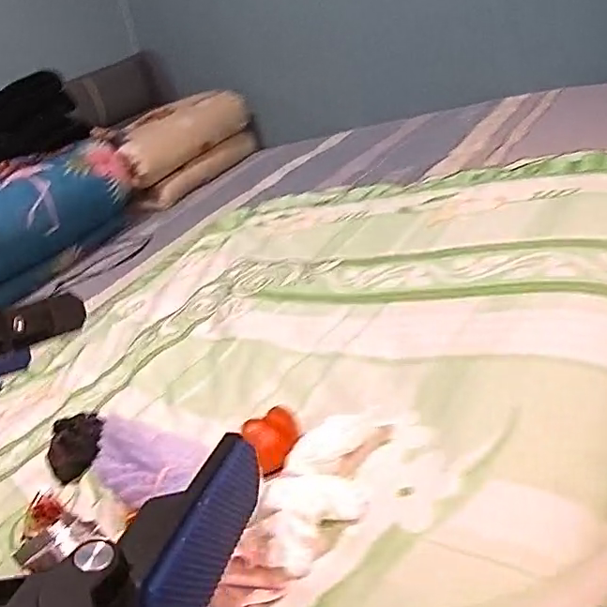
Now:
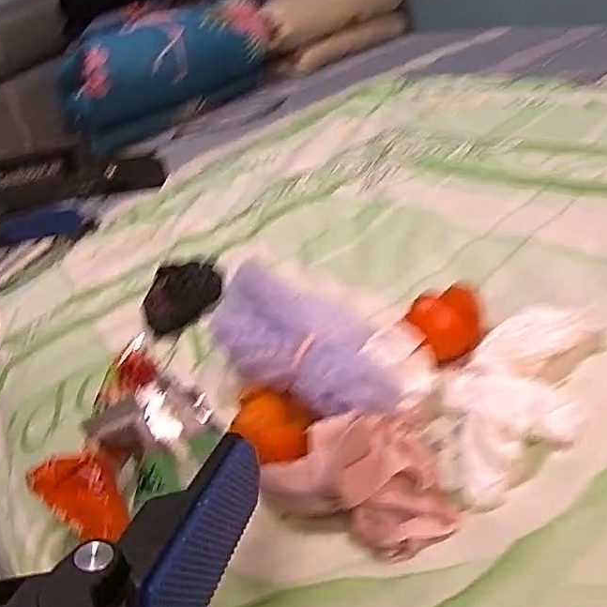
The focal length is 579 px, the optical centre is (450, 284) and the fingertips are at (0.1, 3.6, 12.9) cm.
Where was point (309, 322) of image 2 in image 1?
[163, 458]
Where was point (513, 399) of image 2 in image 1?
[311, 493]
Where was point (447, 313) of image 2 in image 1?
[270, 432]
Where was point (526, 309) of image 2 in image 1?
[329, 417]
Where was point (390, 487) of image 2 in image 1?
[232, 570]
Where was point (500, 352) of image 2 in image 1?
[304, 457]
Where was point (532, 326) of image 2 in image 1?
[331, 431]
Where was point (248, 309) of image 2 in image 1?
[119, 453]
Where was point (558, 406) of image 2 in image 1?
[347, 493]
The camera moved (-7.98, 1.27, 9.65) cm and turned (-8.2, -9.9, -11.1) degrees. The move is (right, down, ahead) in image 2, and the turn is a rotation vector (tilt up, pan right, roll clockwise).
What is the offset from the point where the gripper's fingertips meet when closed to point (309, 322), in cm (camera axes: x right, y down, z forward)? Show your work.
Match in image 1: (163, 458)
Lens distortion: too large to triangulate
Depth ≈ 32.9 cm
Right of the camera ≈ -8.2 cm
Down from the camera ≈ 2.2 cm
From the fingertips = (right, down, depth) - fingertips = (-8.2, 2.2, 32.9) - (0.1, 3.6, 12.9) = (-8.3, -1.4, 20.0) cm
Between the fingers? no
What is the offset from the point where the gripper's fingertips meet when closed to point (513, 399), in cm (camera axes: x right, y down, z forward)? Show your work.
Match in image 1: (311, 493)
Lens distortion: too large to triangulate
Depth ≈ 28.5 cm
Right of the camera = (x - centre x) * depth / focal length = (513 - 450) * 28.5 / 579 = 3.1 cm
Down from the camera = (y - centre y) * depth / focal length = (399 - 284) * 28.5 / 579 = 5.7 cm
From the fingertips = (right, down, depth) - fingertips = (3.1, 5.7, 28.5) - (0.1, 3.6, 12.9) = (3.0, 2.1, 15.6) cm
Between the fingers? no
